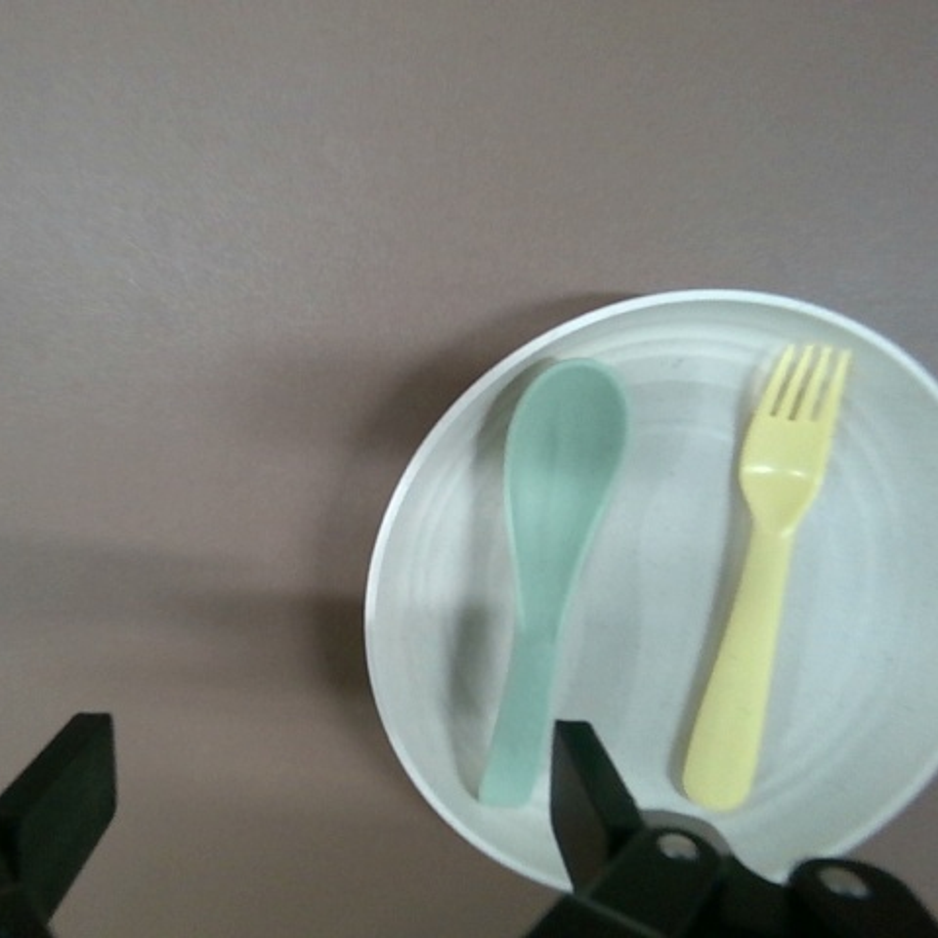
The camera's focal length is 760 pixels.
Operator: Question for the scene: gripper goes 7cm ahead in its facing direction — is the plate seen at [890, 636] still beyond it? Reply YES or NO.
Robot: YES
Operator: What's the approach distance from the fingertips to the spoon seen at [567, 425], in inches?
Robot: 2.9in
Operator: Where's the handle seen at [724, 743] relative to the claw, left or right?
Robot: right
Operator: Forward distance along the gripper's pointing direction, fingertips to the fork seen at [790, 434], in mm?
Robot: 85mm
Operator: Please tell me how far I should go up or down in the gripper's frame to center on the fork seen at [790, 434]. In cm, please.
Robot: up 6.9cm
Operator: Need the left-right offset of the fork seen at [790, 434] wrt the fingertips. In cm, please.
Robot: right 14.2cm
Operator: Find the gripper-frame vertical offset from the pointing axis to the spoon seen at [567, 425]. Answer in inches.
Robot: up 2.8in
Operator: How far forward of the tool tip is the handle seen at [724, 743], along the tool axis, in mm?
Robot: 94mm
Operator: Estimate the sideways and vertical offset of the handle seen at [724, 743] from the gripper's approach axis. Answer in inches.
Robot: right 5.1in, down 1.5in
